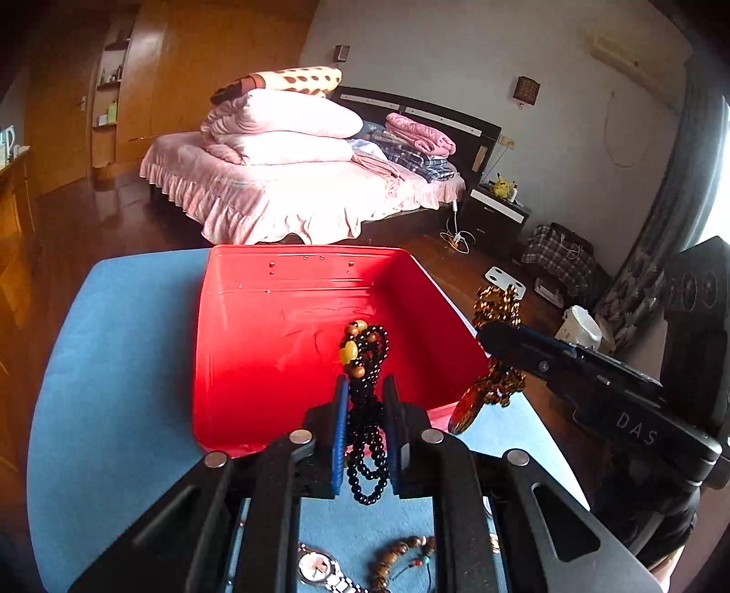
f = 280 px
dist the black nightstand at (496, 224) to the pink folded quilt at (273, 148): 1.650 metres
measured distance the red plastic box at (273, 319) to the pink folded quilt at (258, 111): 0.895 metres
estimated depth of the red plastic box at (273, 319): 0.308 metres
